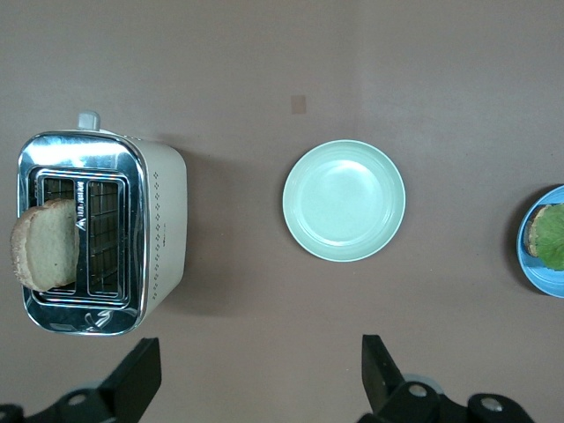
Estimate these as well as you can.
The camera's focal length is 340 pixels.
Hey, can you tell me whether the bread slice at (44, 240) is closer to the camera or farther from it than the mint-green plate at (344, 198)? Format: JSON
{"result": "closer"}
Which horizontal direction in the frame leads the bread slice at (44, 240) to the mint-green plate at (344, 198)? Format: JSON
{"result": "right"}
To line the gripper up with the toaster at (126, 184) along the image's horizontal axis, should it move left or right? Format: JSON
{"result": "left"}
